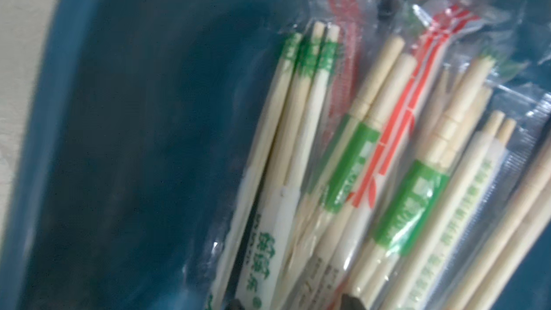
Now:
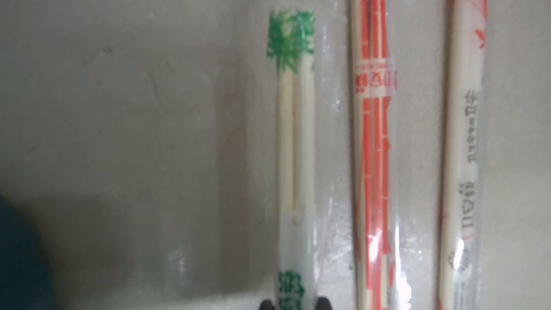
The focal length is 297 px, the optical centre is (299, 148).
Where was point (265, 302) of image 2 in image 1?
moved
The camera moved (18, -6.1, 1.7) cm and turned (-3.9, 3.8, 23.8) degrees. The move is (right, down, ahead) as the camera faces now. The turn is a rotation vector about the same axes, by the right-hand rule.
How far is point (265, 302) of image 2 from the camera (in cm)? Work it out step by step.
In image 1: it moved, so can't triangulate
Depth ~ 8.7 cm
